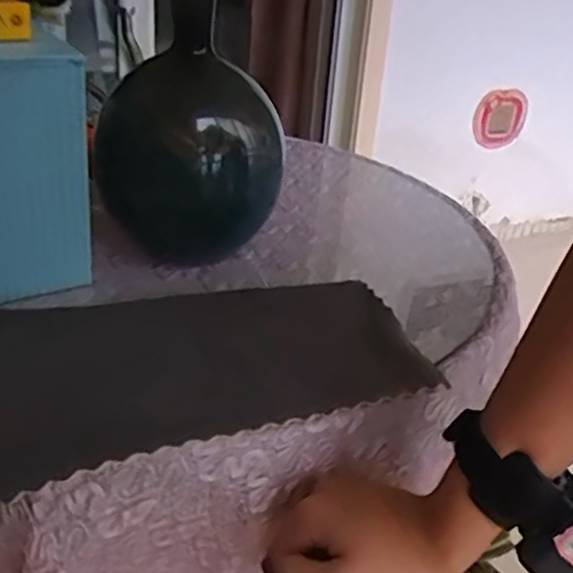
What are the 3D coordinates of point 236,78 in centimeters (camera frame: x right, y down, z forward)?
(-4.2, -17.8, 59.2)

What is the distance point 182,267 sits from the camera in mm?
577

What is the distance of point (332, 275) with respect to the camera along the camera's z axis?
573mm

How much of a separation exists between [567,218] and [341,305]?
1.898 metres

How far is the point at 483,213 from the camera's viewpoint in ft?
6.790

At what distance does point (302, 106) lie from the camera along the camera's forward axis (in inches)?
72.96

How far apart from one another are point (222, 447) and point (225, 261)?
22.2cm

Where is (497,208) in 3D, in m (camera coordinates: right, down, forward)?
(0.639, -0.236, 2.078)

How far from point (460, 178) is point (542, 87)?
1.147 feet

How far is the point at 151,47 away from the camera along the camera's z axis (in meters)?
1.588

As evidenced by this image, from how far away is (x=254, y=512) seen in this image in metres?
0.422

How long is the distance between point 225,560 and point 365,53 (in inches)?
56.98

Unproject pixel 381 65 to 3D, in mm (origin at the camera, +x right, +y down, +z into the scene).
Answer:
(233, -539, 1677)

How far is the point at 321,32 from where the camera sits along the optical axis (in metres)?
1.728

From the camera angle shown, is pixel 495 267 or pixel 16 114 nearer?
pixel 16 114

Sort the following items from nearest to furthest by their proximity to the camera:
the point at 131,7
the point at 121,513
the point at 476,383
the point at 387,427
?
1. the point at 121,513
2. the point at 387,427
3. the point at 476,383
4. the point at 131,7

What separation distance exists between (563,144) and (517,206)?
0.752 ft

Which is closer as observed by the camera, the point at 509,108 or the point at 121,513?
the point at 121,513

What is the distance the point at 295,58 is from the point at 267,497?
1.610 metres

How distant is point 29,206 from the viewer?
21.15 inches

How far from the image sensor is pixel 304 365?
1.560ft

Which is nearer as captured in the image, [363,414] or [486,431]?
[486,431]

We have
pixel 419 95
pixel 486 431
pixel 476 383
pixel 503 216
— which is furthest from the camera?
pixel 503 216
